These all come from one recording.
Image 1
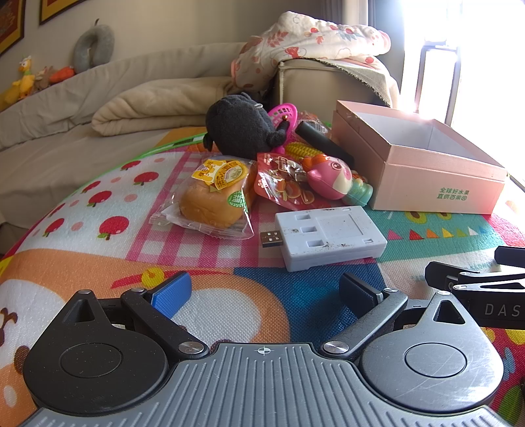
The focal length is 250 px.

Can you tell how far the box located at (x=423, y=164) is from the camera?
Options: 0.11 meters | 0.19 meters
0.19 meters
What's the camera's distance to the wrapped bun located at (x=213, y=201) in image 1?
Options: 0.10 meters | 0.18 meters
0.18 meters
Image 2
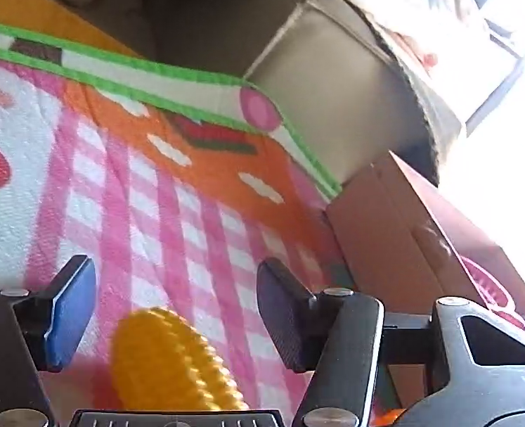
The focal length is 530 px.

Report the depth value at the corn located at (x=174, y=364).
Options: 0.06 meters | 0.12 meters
0.12 meters
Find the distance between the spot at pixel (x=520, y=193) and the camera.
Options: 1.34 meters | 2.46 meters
2.46 meters
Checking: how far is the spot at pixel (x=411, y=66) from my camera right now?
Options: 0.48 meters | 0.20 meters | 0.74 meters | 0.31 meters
0.48 meters
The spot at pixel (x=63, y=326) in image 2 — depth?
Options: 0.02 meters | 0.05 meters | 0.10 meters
0.10 meters
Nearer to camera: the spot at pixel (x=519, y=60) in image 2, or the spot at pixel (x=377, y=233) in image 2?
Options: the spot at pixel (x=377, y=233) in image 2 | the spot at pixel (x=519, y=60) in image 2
the spot at pixel (x=377, y=233) in image 2
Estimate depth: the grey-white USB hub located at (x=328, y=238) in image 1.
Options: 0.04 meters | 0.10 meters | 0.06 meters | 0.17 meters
0.17 meters
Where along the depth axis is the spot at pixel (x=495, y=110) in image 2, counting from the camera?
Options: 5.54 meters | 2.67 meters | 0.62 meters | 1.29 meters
2.67 meters
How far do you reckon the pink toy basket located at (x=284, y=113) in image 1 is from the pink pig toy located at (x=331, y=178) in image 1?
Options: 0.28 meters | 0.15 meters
0.15 meters
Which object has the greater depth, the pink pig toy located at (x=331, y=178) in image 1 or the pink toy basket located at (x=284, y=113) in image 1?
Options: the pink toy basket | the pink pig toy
the pink toy basket
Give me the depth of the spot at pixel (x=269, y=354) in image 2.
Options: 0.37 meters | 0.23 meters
0.23 meters
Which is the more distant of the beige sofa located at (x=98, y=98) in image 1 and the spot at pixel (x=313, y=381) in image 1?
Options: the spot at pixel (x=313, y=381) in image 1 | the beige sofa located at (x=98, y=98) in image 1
the beige sofa located at (x=98, y=98) in image 1
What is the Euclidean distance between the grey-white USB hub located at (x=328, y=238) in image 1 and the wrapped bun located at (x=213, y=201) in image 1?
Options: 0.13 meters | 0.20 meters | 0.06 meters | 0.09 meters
0.09 meters
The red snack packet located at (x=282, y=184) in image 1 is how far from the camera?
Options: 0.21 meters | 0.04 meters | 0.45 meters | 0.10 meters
0.21 meters
